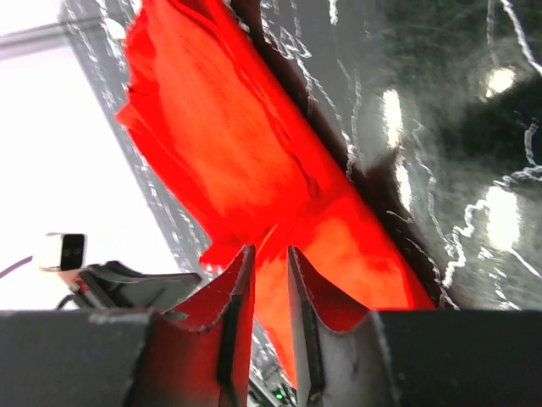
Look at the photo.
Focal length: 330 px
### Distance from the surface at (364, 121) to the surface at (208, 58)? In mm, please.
About 109 millimeters, straight-line.

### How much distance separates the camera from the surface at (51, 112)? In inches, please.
It's 23.8 inches away.

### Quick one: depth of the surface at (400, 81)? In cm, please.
The depth is 13.0 centimeters.

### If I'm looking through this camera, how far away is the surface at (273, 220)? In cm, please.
Roughly 25.0 centimeters.

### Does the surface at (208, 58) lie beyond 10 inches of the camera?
no

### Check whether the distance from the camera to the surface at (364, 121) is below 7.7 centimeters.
no

